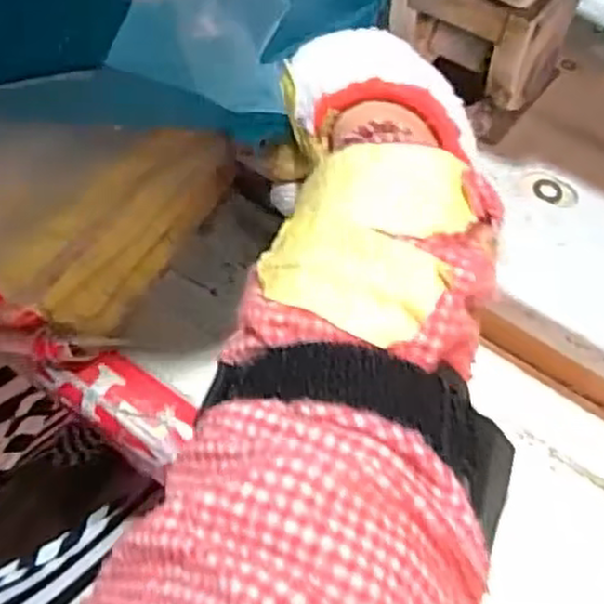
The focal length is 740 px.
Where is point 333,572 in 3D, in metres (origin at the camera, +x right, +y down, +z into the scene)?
(0.006, 0.057, 0.162)

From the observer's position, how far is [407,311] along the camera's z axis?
0.668 feet

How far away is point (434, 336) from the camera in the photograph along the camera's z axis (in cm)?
20.3

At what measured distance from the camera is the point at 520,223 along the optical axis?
36.1 centimetres

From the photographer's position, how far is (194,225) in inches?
16.07

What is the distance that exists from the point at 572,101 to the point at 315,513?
0.324m

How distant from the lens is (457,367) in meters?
0.218

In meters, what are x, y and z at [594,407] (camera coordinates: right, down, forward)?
(0.140, 0.050, 0.362)

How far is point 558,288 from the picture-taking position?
1.101ft

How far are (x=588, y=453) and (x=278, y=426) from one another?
0.213 metres

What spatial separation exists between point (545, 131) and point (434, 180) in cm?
21.1

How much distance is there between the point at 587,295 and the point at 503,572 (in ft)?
0.408

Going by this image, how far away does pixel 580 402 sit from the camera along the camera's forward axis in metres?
0.364

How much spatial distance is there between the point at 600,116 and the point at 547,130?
0.033 meters

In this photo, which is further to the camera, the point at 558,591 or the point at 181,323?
the point at 181,323

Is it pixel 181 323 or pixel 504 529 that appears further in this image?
pixel 181 323

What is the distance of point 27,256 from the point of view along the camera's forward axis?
14.71 inches

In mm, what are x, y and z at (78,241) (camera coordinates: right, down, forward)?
(-115, -32, 380)

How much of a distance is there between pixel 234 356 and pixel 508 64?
8.25 inches

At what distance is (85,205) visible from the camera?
39.0 centimetres
